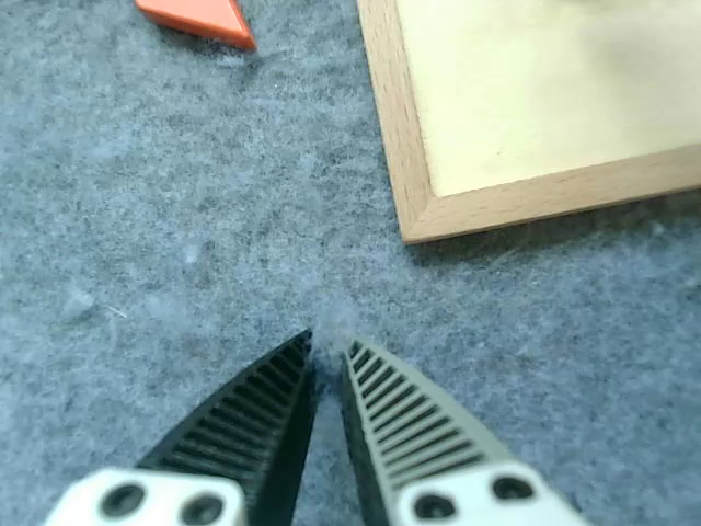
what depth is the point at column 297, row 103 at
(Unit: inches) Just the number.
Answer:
5
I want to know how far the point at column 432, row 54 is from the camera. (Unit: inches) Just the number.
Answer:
5
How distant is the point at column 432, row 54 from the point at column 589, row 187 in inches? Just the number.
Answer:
2
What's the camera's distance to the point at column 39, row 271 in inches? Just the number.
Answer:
6
